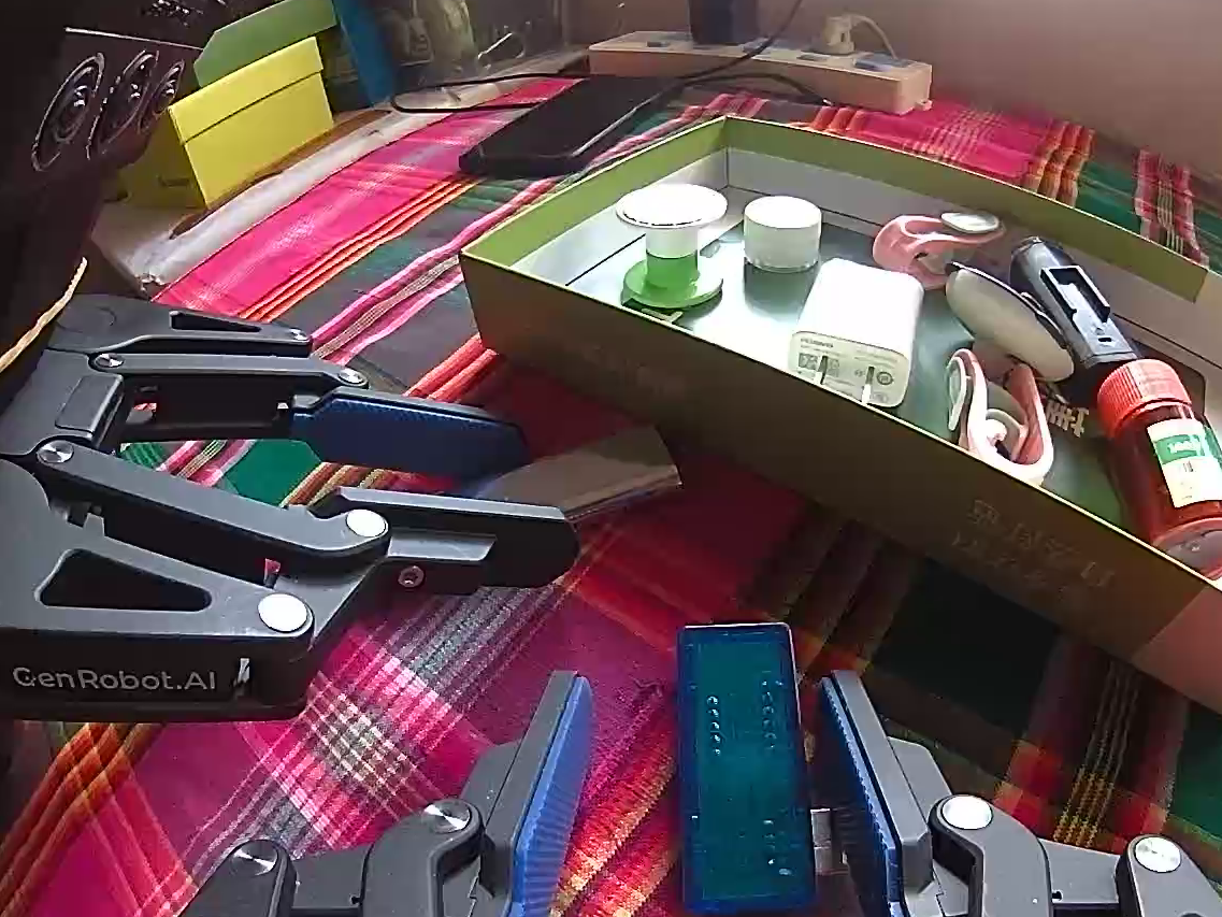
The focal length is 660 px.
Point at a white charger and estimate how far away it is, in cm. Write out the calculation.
Location: (853, 342)
Edges: (799, 317), (914, 346)
Size in the image = sqrt((914 - 799)^2 + (346 - 317)^2) = 119 px
Actual size ≈ 3.1 cm
Depth = focal length * actual size / size in the image = 660 * 3.1 / 119 = 17.2 cm
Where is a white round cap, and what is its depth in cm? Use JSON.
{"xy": [782, 230], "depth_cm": 20.6}
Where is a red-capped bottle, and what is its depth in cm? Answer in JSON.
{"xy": [1170, 473], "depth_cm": 12.3}
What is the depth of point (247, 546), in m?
0.09
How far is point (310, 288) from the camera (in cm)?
25.2
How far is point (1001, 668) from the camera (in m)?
0.13
